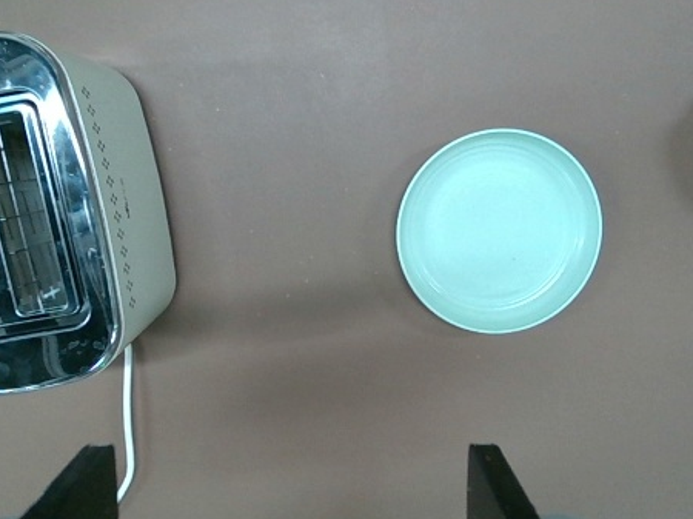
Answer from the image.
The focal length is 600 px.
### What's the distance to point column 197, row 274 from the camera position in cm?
About 59.8cm.

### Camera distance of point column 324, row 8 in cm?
About 55.7cm.

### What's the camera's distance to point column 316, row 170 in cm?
About 58.4cm.

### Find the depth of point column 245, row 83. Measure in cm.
About 56.7cm.

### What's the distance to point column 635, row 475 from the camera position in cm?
About 65.1cm.

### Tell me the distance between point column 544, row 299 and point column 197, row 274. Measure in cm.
About 34.8cm.

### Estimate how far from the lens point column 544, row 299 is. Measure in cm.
About 60.2cm.

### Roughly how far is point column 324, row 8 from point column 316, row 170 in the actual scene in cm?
About 15.4cm.

